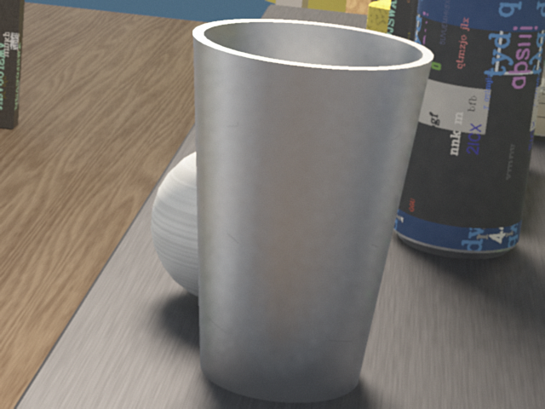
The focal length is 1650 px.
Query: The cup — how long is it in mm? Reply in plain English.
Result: 123 mm or so.
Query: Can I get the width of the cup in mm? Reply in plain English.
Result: roughly 62 mm
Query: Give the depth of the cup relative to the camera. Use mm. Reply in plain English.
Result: I'd estimate 484 mm.
